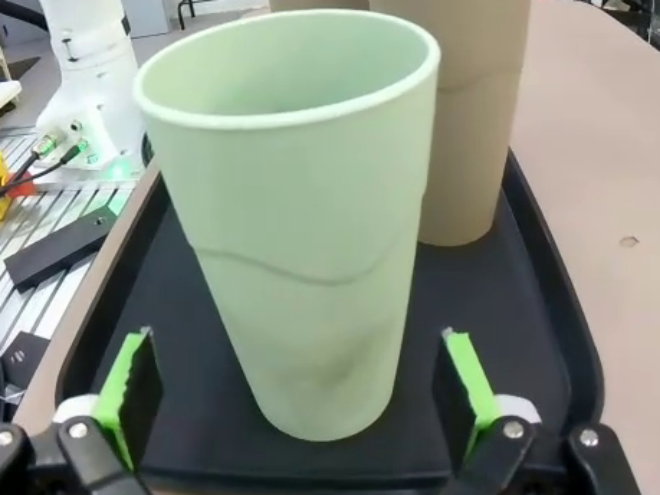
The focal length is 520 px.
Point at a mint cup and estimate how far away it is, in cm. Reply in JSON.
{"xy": [289, 120], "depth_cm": 10.9}
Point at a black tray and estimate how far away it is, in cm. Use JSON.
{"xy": [501, 289], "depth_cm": 26.2}
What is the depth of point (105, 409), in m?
0.099
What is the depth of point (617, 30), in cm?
57.9
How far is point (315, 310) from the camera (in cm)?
14.9
